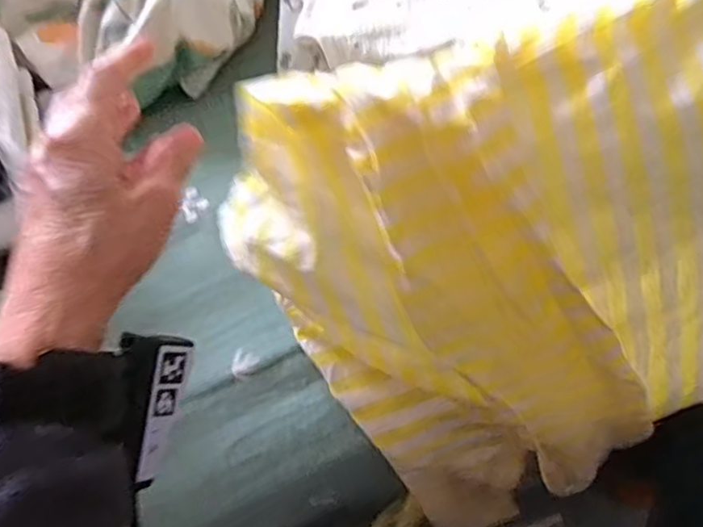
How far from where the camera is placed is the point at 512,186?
34.5cm

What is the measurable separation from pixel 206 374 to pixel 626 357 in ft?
0.991

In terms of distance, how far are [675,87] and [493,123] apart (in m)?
0.105

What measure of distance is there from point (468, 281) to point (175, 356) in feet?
0.559

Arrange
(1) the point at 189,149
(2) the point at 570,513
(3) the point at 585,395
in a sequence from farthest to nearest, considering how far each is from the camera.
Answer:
(2) the point at 570,513
(3) the point at 585,395
(1) the point at 189,149

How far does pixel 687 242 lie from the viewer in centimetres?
36.0

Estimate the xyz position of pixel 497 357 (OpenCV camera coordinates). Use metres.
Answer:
(0.098, 0.063, 0.410)

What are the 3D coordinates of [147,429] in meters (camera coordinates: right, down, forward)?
(-0.092, 0.076, 0.305)

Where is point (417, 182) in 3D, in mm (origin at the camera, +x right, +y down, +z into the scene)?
(39, -47, 358)

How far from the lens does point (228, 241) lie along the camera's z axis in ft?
1.420

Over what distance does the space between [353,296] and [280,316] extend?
10.5 centimetres

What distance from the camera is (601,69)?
1.115 ft

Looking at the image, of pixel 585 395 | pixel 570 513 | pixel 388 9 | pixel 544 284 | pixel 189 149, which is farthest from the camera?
pixel 570 513

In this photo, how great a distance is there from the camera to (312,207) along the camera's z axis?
397mm

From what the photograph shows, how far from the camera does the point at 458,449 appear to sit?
1.610ft

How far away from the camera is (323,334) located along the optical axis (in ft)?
1.550

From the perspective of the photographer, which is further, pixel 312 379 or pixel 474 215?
pixel 312 379

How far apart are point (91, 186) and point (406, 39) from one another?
1.150ft

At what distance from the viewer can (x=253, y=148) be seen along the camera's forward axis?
401 millimetres

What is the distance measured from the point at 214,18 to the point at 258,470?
37.7cm

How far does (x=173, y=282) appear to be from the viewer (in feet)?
1.715
